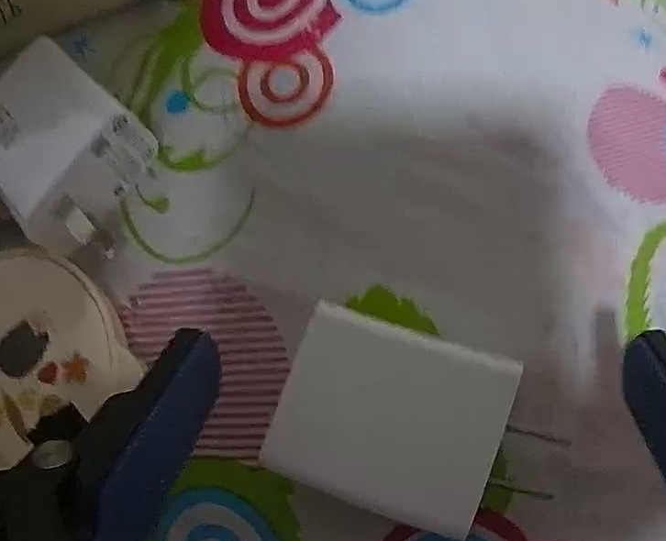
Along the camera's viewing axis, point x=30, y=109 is 5.9 in out.
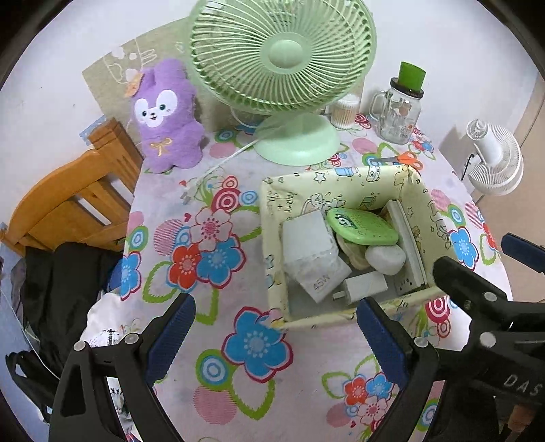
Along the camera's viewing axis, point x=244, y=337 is 9.3 in out.
